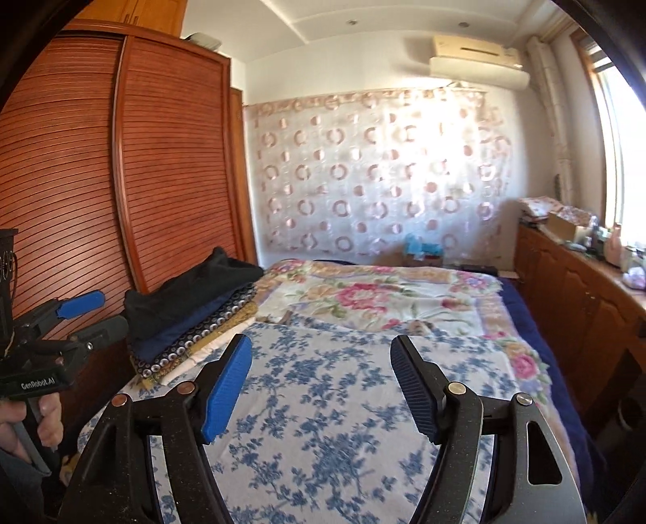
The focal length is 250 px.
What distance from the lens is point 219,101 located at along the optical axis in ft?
3.152

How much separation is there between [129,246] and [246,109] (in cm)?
180.3

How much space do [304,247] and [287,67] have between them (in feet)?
5.496

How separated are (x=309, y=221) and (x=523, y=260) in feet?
5.990

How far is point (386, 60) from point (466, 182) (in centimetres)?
117.5

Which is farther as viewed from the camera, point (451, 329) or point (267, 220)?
point (267, 220)

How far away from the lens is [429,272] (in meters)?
1.335

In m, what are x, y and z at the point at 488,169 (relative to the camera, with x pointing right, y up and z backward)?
(1.275, 0.798, -1.530)

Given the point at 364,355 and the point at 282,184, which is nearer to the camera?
the point at 364,355

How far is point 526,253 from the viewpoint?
1469 mm

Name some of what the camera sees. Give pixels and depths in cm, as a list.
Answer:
- blue-flowered cloth (323,395): 31.0 cm
- pink-flowered blanket (363,294): 117.9 cm
- slatted wooden wardrobe (162,161): 73.6 cm

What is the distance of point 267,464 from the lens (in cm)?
20.4

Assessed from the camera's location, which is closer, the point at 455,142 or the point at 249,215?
the point at 455,142

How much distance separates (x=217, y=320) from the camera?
36.8 centimetres

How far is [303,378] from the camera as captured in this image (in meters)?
0.342

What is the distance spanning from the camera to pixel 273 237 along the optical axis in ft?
7.450

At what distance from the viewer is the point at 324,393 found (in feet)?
1.027

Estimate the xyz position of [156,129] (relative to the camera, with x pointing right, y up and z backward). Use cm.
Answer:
(-62.8, 53.4, -66.6)
